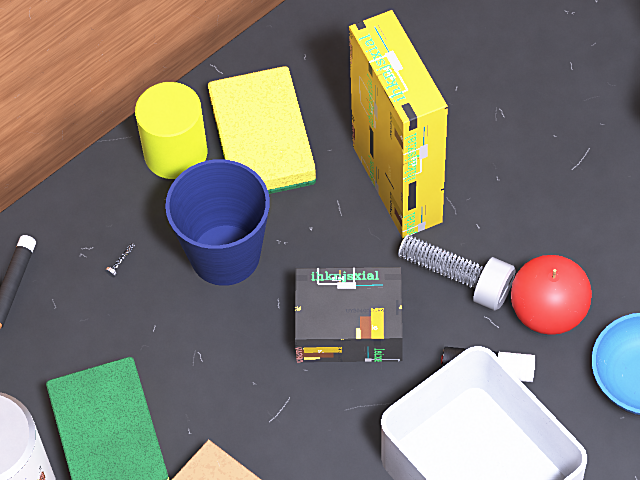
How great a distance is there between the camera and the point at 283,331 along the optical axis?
1.54 metres

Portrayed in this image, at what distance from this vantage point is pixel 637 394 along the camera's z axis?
150.3 centimetres

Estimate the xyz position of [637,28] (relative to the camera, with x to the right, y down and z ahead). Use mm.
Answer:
(270, -180, 1677)

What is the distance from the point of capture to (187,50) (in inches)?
84.23

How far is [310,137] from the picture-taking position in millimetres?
1633

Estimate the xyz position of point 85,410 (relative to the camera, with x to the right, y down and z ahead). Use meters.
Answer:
(-0.176, 0.128, 1.481)

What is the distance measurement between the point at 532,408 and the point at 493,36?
37.7 cm

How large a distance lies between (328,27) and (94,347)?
355mm

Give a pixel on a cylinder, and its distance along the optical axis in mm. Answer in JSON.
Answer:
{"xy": [171, 129], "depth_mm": 1562}

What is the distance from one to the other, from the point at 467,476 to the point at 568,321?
0.14 meters

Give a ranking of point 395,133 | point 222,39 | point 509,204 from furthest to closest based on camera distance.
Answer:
1. point 222,39
2. point 509,204
3. point 395,133

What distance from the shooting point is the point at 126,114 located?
2.14m

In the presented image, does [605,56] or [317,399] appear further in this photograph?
[605,56]

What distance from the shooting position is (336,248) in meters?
1.58

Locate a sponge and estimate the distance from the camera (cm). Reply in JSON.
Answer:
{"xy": [263, 127], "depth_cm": 161.0}

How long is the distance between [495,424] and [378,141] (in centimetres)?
23.7

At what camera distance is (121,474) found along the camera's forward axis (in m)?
1.45

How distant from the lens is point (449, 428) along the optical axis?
1495 millimetres

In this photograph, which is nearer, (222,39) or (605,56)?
(605,56)
